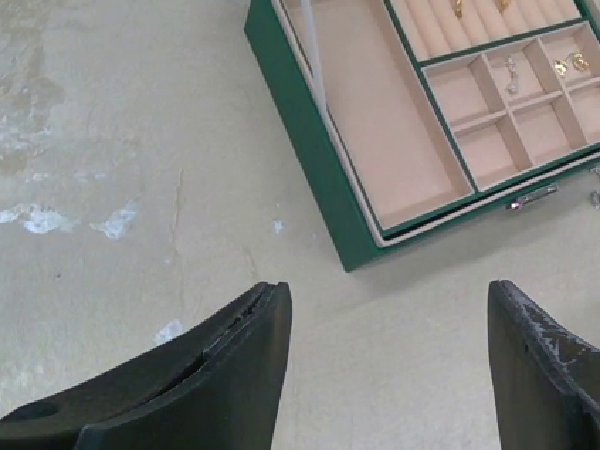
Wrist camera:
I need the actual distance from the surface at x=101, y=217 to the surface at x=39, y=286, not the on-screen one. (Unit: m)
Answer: 0.045
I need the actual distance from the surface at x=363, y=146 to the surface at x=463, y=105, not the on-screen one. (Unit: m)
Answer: 0.074
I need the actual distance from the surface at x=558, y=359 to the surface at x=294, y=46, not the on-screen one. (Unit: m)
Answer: 0.280
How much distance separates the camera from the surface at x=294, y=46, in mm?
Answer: 338
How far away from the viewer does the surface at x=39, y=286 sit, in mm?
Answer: 346
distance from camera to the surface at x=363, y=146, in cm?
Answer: 35.2
